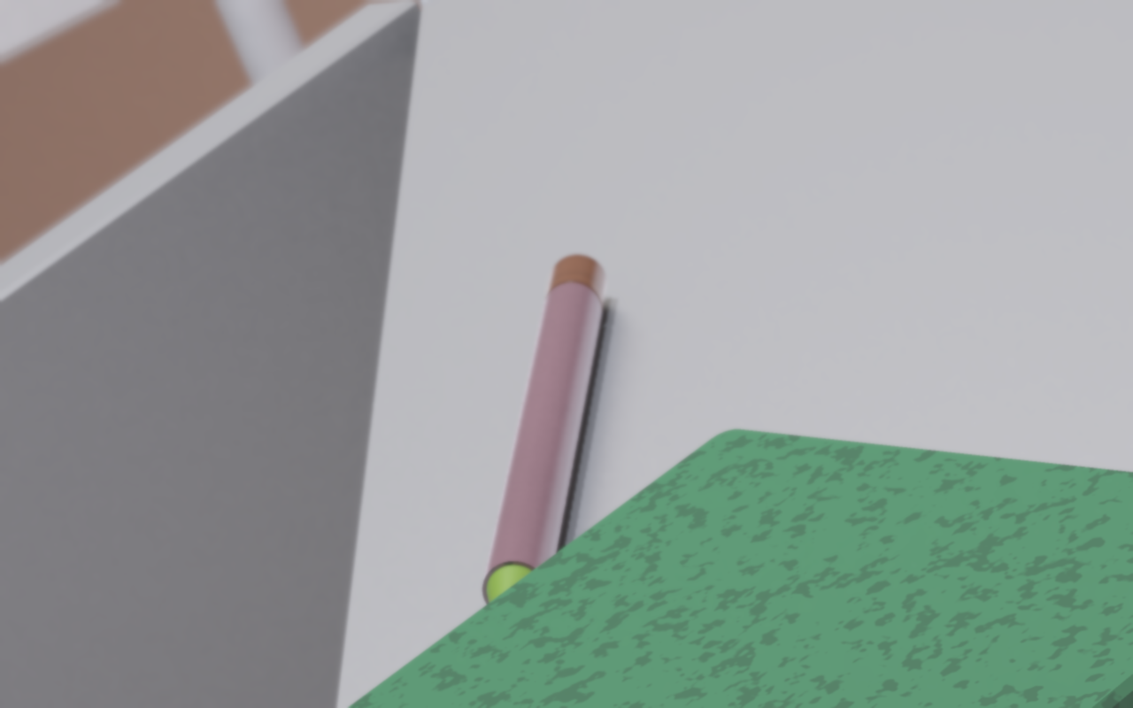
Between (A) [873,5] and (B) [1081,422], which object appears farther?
(A) [873,5]

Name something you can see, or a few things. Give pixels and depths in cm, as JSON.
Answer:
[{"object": "pen", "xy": [547, 425], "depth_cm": 70.2}]

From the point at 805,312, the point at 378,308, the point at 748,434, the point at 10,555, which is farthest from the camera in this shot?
the point at 378,308

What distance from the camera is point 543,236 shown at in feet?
2.631

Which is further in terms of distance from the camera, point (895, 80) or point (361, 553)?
point (895, 80)

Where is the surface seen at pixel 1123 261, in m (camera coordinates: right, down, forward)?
(0.079, -0.013, 0.697)

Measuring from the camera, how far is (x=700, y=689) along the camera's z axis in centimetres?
56.4

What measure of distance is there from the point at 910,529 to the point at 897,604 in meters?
0.019

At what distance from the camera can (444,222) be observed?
0.828 meters

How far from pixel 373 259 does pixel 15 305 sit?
87mm

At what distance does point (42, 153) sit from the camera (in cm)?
438.0

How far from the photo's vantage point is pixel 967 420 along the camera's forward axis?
668 millimetres

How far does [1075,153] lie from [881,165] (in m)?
0.039

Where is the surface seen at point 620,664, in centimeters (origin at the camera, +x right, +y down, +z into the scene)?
(0.6, 3.7, 57.9)

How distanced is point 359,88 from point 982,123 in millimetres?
206

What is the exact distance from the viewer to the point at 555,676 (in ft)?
1.913

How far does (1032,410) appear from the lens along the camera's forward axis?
2.173ft

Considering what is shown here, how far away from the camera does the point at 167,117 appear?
4.331m
